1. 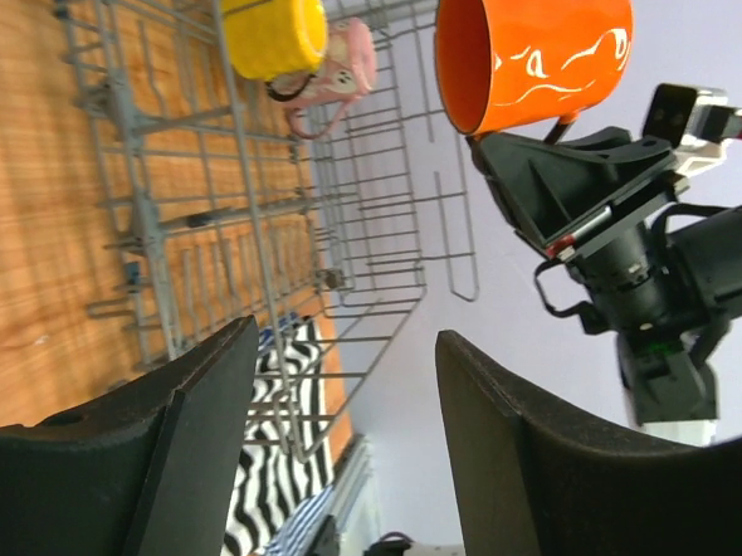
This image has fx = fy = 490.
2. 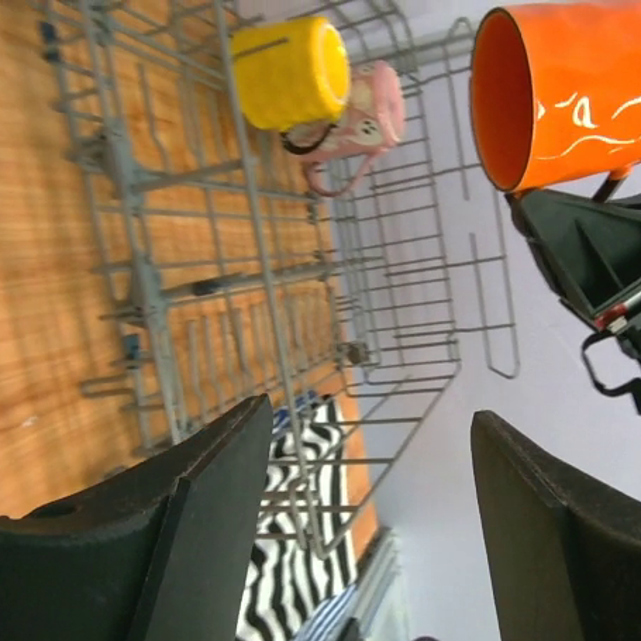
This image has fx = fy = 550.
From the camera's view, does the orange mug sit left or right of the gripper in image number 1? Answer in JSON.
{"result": "right"}
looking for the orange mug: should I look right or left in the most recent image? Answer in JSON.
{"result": "right"}
